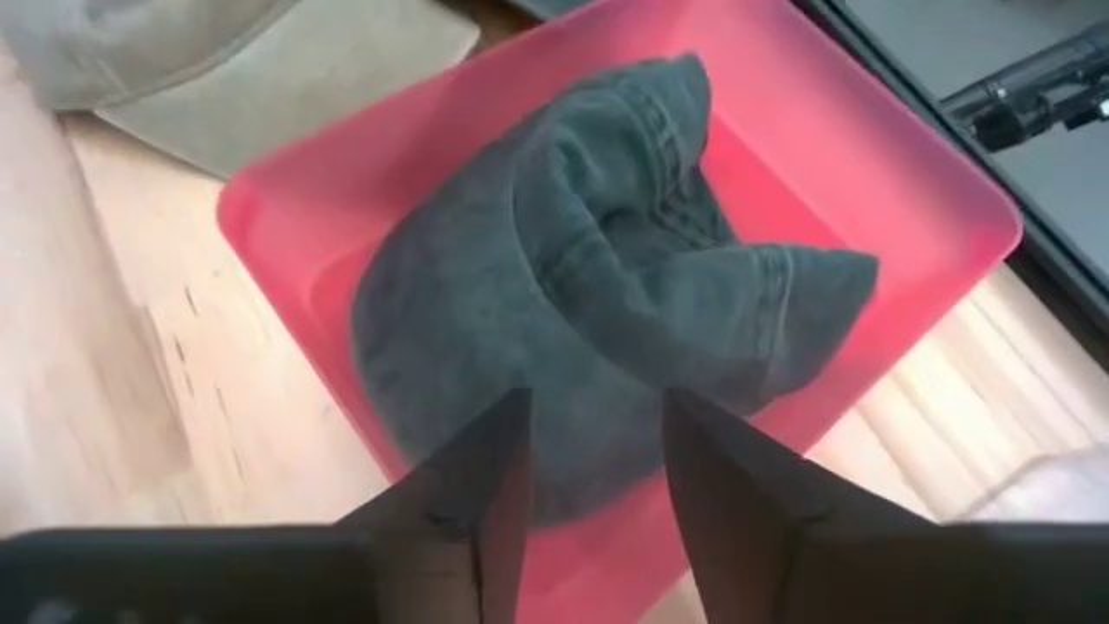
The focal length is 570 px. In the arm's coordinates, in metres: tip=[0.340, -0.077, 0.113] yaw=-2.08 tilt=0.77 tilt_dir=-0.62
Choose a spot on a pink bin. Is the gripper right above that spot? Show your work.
Pink bin: pixel (834, 172)
Where the gripper would land: (567, 461)
Offset right in the picture ≈ 0.141 m
Offset up in the picture ≈ 0.149 m
Picture right, in the arm's axes = (cos(yaw), sin(yaw)) = (cos(-2.08), sin(-2.08)) = (-0.487, -0.873)
Picture up, in the arm's axes = (-sin(yaw), cos(yaw)) = (0.873, -0.487)
Move = offset right × picture right + offset up × picture up = 0.141 × (-0.487, -0.873) + 0.149 × (0.873, -0.487) = (0.061, -0.196) m
Goal = tip + move = (0.340, -0.077) + (0.061, -0.196) = (0.401, -0.273) m
Distance to move = √(0.061² + (-0.196)²) = 0.205 m
Lined up (within 0.02 m)? 0.205 ≥ 0.02, so no
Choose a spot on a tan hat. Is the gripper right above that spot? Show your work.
Tan hat: pixel (217, 77)
Where the gripper would land: (567, 461)
Offset right in the picture ≈ -0.140 m
Offset up in the picture ≈ 0.154 m
Picture right, in the arm's axes = (cos(yaw), sin(yaw)) = (cos(-2.08), sin(-2.08)) = (-0.487, -0.873)
Picture up, in the arm's axes = (-sin(yaw), cos(yaw)) = (0.873, -0.487)
Move = offset right × picture right + offset up × picture up = -0.140 × (-0.487, -0.873) + 0.154 × (0.873, -0.487) = (0.203, 0.047) m
Goal = tip + move = (0.340, -0.077) + (0.203, 0.047) = (0.543, -0.030) m
Distance to move = √(0.203² + 0.047²) = 0.208 m
Lined up (within 0.02 m)? 0.208 ≥ 0.02, so no
